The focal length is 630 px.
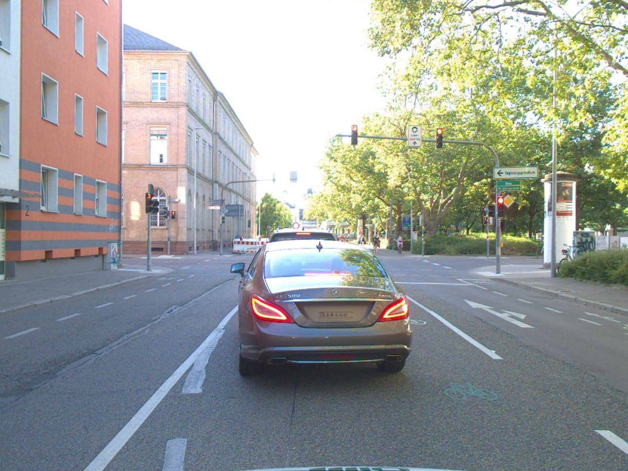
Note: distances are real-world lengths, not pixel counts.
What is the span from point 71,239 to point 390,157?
37761 mm

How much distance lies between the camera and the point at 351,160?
72824mm

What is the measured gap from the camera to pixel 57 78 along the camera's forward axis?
2092 cm

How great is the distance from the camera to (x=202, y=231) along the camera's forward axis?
170 ft

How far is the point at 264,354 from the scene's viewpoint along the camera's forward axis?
239 inches

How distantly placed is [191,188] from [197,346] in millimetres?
38931

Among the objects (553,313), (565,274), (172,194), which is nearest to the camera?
(553,313)

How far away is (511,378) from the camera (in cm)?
687

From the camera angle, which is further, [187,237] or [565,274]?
[187,237]

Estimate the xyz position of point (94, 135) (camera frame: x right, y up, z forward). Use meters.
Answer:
(-8.42, 3.65, 24.50)

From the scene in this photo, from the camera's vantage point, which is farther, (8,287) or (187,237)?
(187,237)

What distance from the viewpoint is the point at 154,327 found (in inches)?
425

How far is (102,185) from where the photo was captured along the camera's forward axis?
26105 millimetres

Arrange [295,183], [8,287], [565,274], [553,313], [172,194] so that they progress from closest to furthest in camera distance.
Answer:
1. [553,313]
2. [8,287]
3. [565,274]
4. [172,194]
5. [295,183]

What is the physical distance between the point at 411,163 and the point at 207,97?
18.2m

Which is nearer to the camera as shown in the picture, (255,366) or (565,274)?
(255,366)

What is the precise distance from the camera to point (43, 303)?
14.5 metres

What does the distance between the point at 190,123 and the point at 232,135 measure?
22832mm

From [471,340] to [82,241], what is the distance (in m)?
17.6

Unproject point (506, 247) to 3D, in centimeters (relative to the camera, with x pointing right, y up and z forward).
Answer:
(1472, -90, 4833)

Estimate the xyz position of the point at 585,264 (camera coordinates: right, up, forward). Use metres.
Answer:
(9.01, -0.93, 20.85)

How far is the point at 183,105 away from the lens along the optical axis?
44.7 m

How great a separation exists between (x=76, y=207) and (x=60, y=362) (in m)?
16.4
